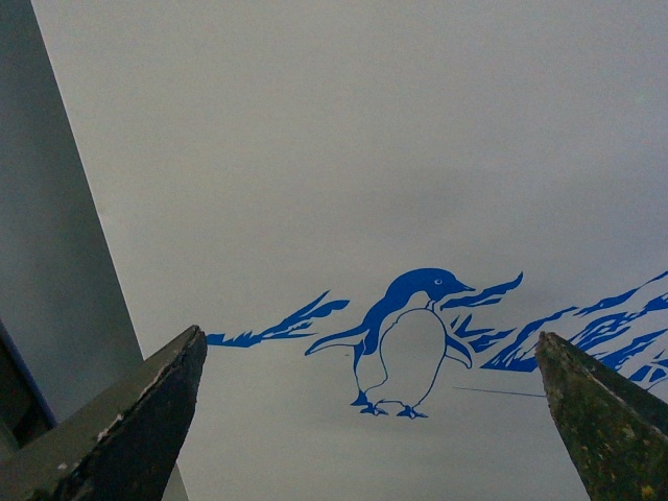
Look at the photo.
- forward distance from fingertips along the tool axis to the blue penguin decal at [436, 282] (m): 0.121
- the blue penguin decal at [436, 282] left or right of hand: right
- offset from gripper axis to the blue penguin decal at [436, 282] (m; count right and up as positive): [0.050, -0.063]
